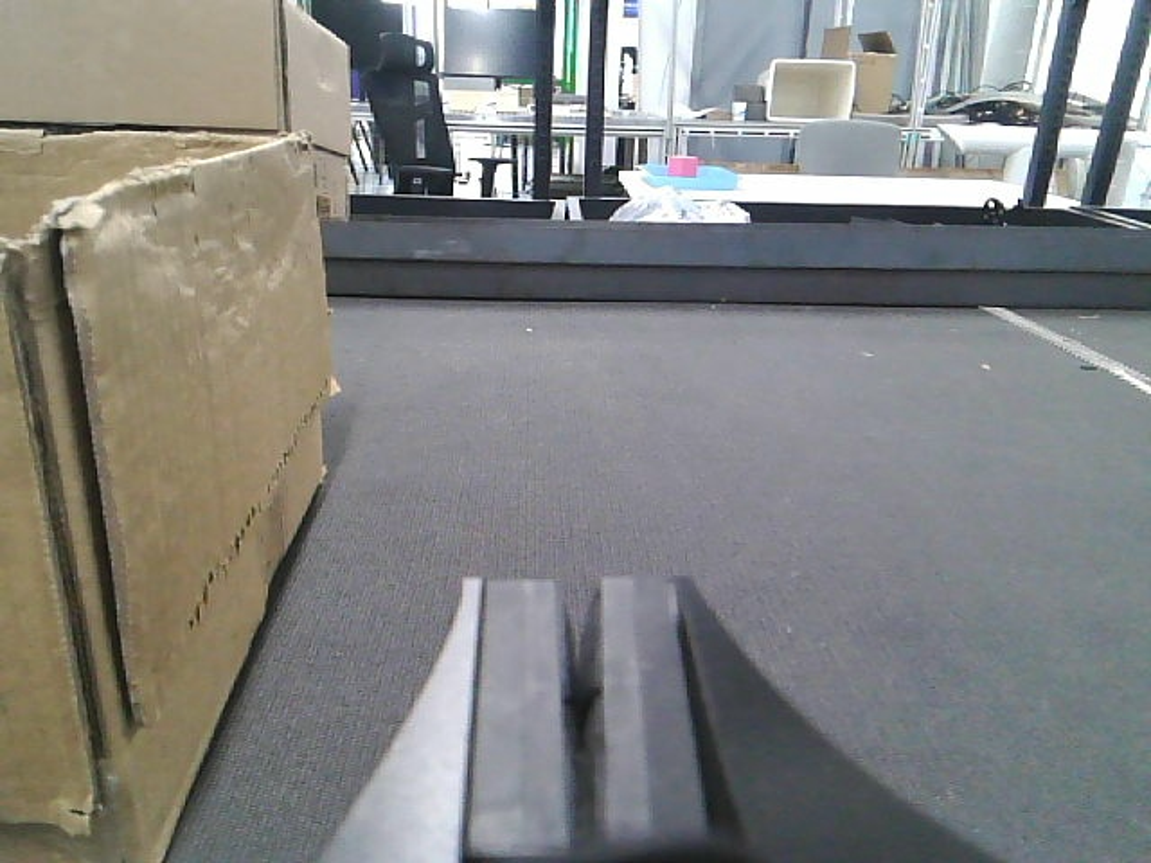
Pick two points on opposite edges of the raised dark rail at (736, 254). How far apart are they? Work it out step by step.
Physical size ≈ 8.1 cm
Endpoints: (736, 302), (737, 225)
Size in the image = √((737 - 736)² + (302 - 225)²) = 77 px
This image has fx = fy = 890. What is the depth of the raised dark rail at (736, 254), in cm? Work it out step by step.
Distance = focal length · physical size / size in the image = 890 · 8.1 / 77 = 93.6 cm
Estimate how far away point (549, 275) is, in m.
0.926
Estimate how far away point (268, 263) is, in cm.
38.7
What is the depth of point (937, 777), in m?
0.317
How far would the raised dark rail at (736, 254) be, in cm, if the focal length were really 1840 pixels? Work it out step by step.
Distance = focal length · physical size / size in the image = 1840 · 8.1 / 77 = 193.6 cm
